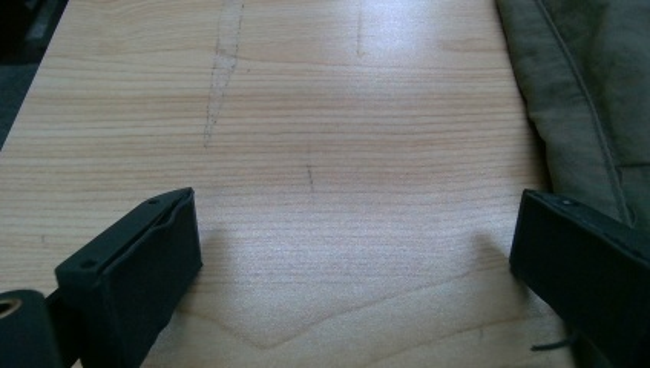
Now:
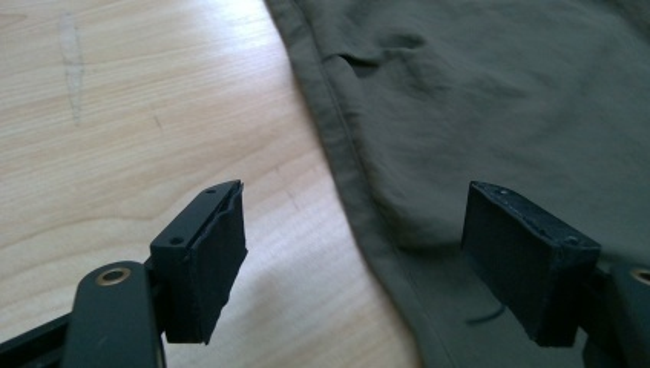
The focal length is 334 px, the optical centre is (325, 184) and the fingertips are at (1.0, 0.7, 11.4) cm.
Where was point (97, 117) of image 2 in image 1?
[233, 141]
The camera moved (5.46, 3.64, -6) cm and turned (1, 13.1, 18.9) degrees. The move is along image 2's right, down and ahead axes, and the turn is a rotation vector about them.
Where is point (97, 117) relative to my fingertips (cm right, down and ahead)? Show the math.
In image 1: (233, 141)
Lens distortion: small
Without the rotation = (233, 141) rotated by (-1, -13.1, -18.9) degrees = (136, 191)
Parallax in y = 191 - 117 = 74 px
Pixels from centre = 191 - 184 = 7 px
Depth = (focal length · move down - pixels from centre · move ahead) / parallax = (334 · 3.64 - 7 · (-6)) / 74 = (1215.76 - (-42)) / 74 = 1257.76 / 74 = 17.0 cm
Right of the camera = (x - centre x) · depth / focal length = (97 - 325) · 17.0 / 334 = -11.6 cm
Down from the camera = (y - centre y) · depth / focal length = (117 - 184) · 17.0 / 334 = -3.4 cm
From the fingertips = (right, down, depth) - fingertips = (-11.6, -3.4, 17.0) - (1.0, 0.7, 11.4) = (-12.6, -4.1, 5.6) cm
If I closed now, would that point be between the fingertips? no
